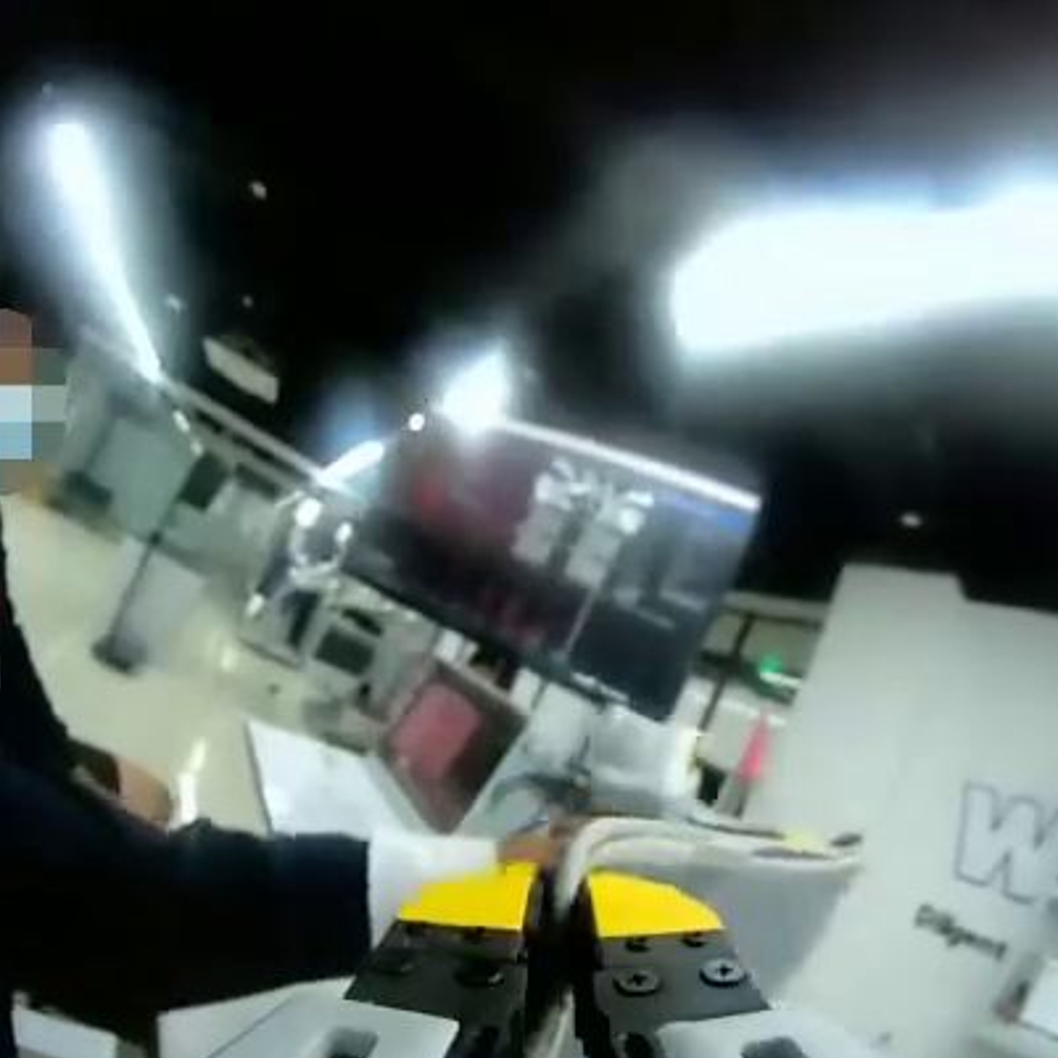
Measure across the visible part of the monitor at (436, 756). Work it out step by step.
Actual span ~ 21.5 cm
Opposite edges: (409, 799), (484, 684)
Span in the image = sqrt((484 - 409)**2 + (799 - 684)**2) = 137 px
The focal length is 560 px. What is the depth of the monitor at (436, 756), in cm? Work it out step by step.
Distance from the camera = focal length * actual span / span in the image = 560 * 21.5 / 137 = 87.9 cm
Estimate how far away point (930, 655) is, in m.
2.423
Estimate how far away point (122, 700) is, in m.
2.580
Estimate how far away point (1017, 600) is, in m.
2.180
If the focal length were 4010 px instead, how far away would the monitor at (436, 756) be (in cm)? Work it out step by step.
Distance from the camera = focal length * actual span / span in the image = 4010 * 21.5 / 137 = 629.3 cm
